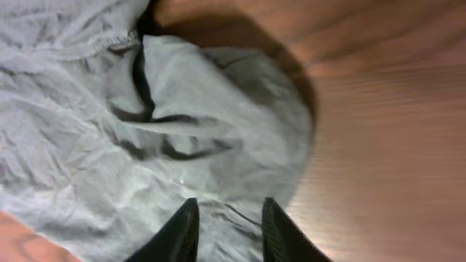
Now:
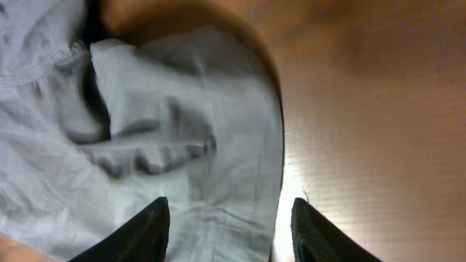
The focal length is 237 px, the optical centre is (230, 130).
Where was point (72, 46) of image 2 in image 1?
[129, 34]
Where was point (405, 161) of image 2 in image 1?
[403, 184]
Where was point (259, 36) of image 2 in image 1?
[297, 57]
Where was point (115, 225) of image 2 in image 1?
[118, 209]
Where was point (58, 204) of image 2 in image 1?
[63, 180]
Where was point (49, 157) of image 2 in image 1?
[66, 133]
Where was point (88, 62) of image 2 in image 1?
[139, 51]
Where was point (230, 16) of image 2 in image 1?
[275, 36]
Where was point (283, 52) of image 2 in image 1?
[315, 75]
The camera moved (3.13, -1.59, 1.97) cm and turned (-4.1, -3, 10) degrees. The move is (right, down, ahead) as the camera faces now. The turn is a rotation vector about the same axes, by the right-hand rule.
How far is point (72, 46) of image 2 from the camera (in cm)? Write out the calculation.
Same point in image 1: (129, 34)
Lens distortion: small
With the camera's turn undone = (129, 34) rotated by (4.1, 3, -10) degrees = (124, 35)
Parallax in x = 124 - 72 = 52 px
Pixels from centre = 124 - 230 = -106 px
Depth = (focal length × move right - pixels from centre × move ahead) / parallax = (237 × 3.13 - (-106) × 1.97) / 52 = (741.81 - (-208.82)) / 52 = 950.63 / 52 = 18.3 cm
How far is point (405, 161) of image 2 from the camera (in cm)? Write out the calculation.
Same point in image 1: (403, 184)
Lens distortion: small
With the camera's turn undone = (403, 184) rotated by (4.1, 3, -10) degrees = (427, 136)
Parallax in y = 136 - 161 = -25 px
Pixels from centre = 136 - 130 = 6 px
Depth = (focal length × move down - pixels from centre × move ahead) / parallax = (237 × (-1.59) - 6 × 1.97) / (-25) = (-376.83 - 11.82) / (-25) = -388.65 / (-25) = 15.5 cm
